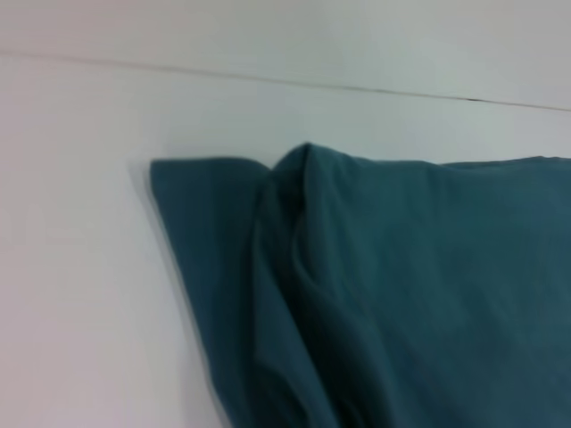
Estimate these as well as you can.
the surface at x=425, y=106 depth (from camera) (centimeters): 45.6
the surface at x=59, y=364 range from camera (centimeters): 21.5
camera-to-surface at x=438, y=137 distance (centimeters): 43.4
the surface at x=318, y=147 camera distance (centimeters): 28.1
the surface at x=150, y=69 depth value (centimeters): 34.5
estimated depth of the surface at x=455, y=92 (centimeters): 49.3
the surface at x=488, y=335 depth from viewpoint (centimeters): 30.3
distance from the surface at x=425, y=106 to the surface at x=455, y=92 (centimeters): 5.6
